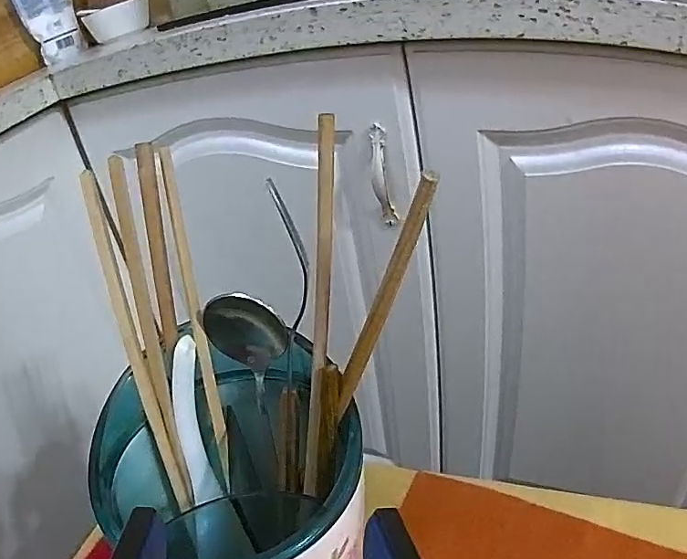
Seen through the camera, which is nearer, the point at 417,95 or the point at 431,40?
the point at 431,40

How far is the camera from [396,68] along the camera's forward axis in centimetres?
48.9

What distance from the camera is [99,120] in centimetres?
65.2

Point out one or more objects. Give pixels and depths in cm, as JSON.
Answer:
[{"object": "white spoon", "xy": [190, 408], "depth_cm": 25.8}, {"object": "cloth-covered table", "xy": [569, 554], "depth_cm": 27.5}]

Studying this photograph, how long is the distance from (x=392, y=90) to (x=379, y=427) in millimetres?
479

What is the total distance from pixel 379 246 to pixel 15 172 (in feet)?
1.46

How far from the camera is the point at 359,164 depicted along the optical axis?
0.56 m

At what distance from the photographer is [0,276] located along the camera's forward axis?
1.941ft

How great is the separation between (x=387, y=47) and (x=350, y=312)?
325mm

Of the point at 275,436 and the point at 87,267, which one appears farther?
the point at 87,267

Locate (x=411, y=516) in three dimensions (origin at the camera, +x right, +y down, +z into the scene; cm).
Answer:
(4.5, 14.0, 31.7)

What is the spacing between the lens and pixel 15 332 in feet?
2.02

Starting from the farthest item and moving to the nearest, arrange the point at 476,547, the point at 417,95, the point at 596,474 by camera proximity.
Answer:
the point at 596,474
the point at 417,95
the point at 476,547

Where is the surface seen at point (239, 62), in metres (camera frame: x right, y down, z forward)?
(-0.097, -0.223, 0.537)

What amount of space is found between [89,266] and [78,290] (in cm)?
4.0

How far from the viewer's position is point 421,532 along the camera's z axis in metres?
0.30

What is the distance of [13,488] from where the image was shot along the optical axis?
0.61 meters

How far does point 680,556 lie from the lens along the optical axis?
257 mm
